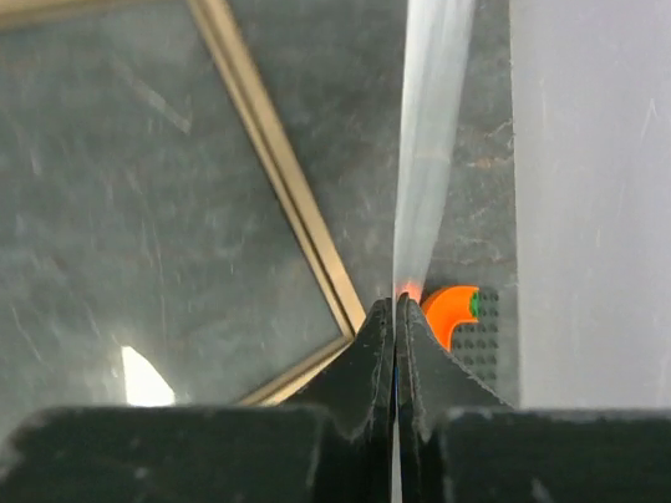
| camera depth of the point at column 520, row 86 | 59 cm |
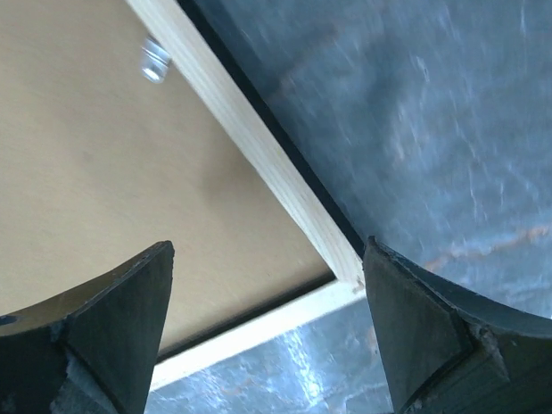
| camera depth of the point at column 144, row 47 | 16 cm |
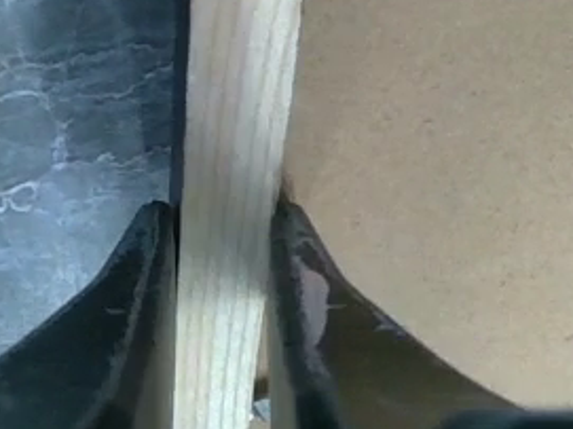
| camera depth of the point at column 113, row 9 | 13 cm |
